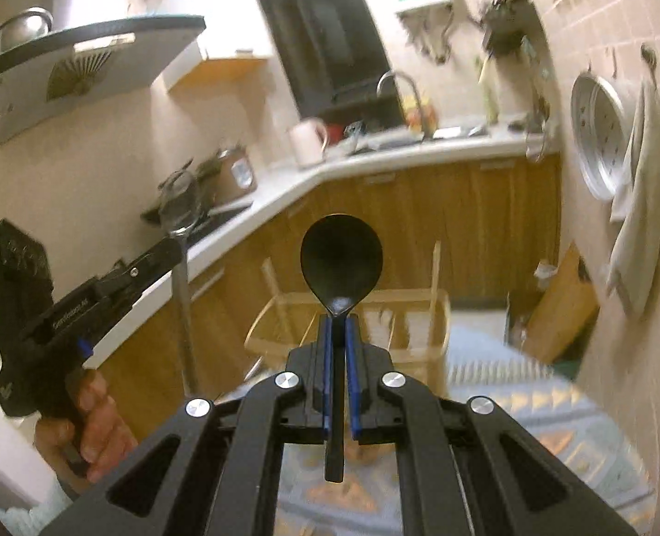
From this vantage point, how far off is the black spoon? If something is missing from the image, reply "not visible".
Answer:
Approximately 13.4 centimetres
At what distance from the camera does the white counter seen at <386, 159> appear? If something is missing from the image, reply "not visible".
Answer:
Approximately 109.1 centimetres
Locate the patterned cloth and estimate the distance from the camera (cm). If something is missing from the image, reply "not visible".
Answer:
<516, 400>, 25.6 centimetres
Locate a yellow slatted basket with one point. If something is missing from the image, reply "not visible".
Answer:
<413, 325>
